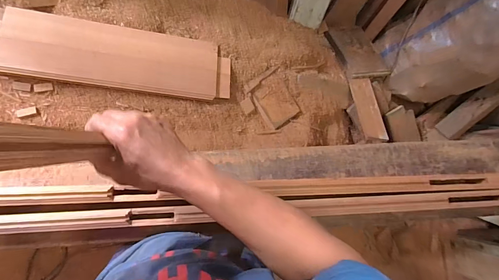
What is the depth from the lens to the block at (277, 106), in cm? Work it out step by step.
Edges: (262, 83), (287, 124)
Actual size across the view ~ 16.3 cm
Size in pixels = sqrt((287 - 262)**2 + (124 - 83)**2) = 48 px
Focal length ~ 310 px
Distance from the camera = focal length * actual size / size in pixels = 310 * 16.3 / 48 = 105.3 cm
